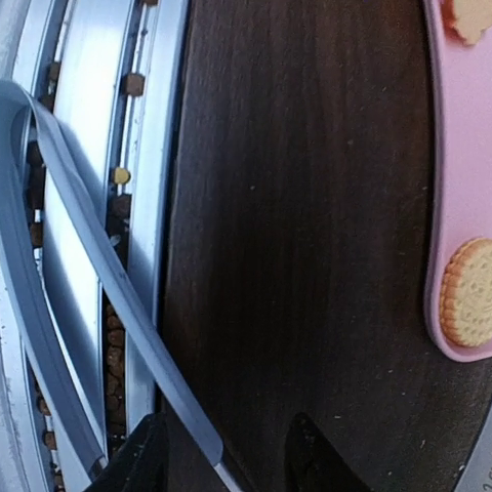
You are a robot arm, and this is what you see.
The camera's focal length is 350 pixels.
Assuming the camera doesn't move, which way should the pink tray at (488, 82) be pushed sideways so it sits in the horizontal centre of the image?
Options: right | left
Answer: left
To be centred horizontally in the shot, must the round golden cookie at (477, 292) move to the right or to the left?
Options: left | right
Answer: left
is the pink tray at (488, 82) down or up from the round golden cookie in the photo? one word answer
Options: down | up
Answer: up
